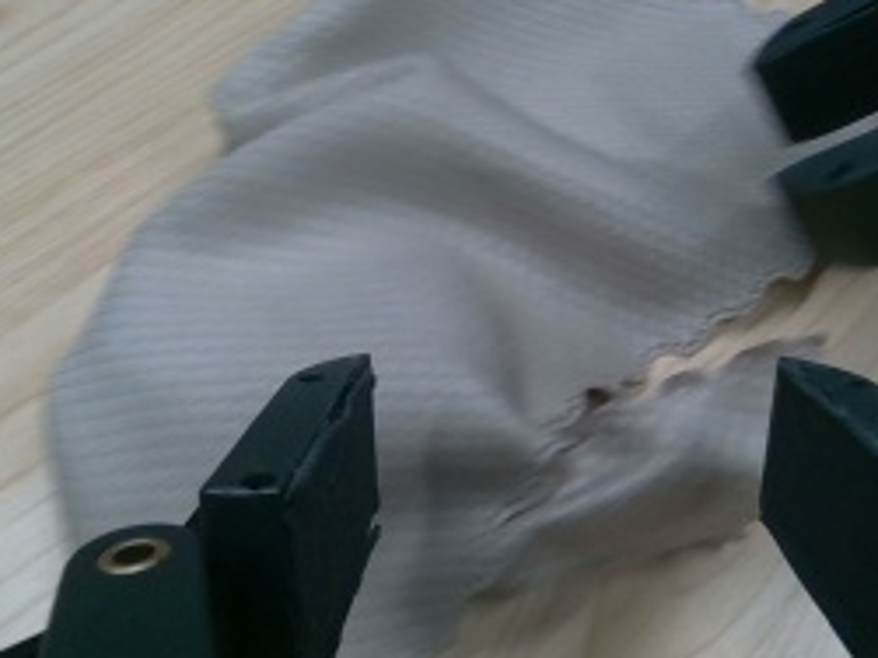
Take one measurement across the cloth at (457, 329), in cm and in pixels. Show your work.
Real span ≈ 12.5 cm
Endpoints: (253, 55), (627, 558)
Span in the image = √((627 − 253)² + (558 − 55)²) = 627 px
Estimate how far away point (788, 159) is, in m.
0.171
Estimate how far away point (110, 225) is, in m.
0.167
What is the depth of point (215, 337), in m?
0.112
